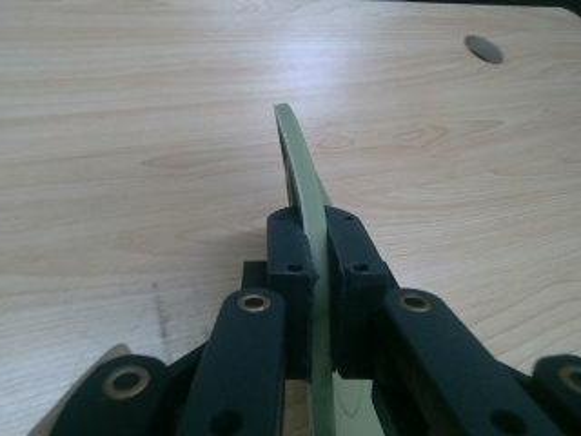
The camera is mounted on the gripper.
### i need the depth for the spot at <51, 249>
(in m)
0.197 m

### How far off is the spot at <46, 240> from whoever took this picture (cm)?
19.8 cm

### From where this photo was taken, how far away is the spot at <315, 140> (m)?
0.295 m

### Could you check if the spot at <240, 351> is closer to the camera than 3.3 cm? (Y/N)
N

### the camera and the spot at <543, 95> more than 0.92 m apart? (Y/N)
N

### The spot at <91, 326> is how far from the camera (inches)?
7.2 in

